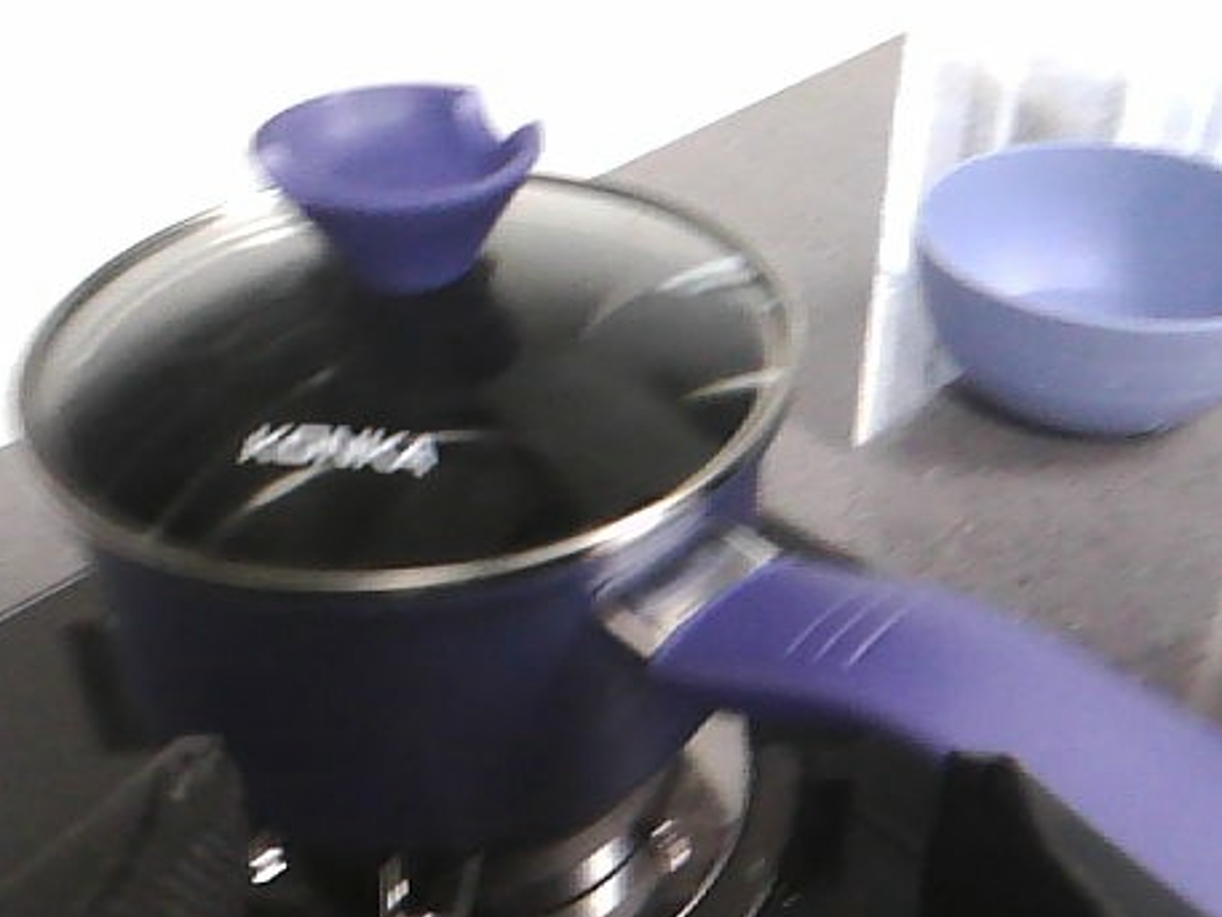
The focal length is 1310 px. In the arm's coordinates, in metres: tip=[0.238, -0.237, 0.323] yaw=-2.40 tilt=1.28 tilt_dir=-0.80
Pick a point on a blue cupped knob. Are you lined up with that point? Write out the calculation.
Blue cupped knob: pixel (434, 148)
Spot straight below the gripper: below the picture
Error right in the picture ≈ -0.035 m
Error up in the picture ≈ 0.195 m
Picture right, in the arm's axes = (cos(yaw), sin(yaw)) = (cos(-2.40), sin(-2.40)) = (-0.737, -0.675)
Picture up, in the arm's axes = (-sin(yaw), cos(yaw)) = (0.675, -0.737)
Move = error right * picture right + error up * picture up = -0.035 * (-0.737, -0.675) + 0.195 * (0.675, -0.737) = (0.157, -0.120) m
New position = tip + move = (0.238, -0.237) + (0.157, -0.120) = (0.395, -0.357) m
Distance to move = sqrt(0.157^2 + (-0.120)^2) = 0.198 m
Lined up (within 0.02 m)? 0.198 >= 0.02, so no
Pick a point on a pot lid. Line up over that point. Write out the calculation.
Pot lid: pixel (260, 410)
Spot straight below the gripper: below the picture
Error right in the picture ≈ -0.069 m
Error up in the picture ≈ 0.144 m
Picture right, in the arm's axes = (cos(yaw), sin(yaw)) = (cos(-2.40), sin(-2.40)) = (-0.737, -0.675)
Picture up, in the arm's axes = (-sin(yaw), cos(yaw)) = (0.675, -0.737)
Move = error right * picture right + error up * picture up = -0.069 * (-0.737, -0.675) + 0.144 * (0.675, -0.737) = (0.148, -0.060) m
New position = tip + move = (0.238, -0.237) + (0.148, -0.060) = (0.386, -0.297) m
Distance to move = sqrt(0.148^2 + (-0.060)^2) = 0.160 m
Lined up before moving (within 0.02 m)? 0.160 >= 0.02, so no
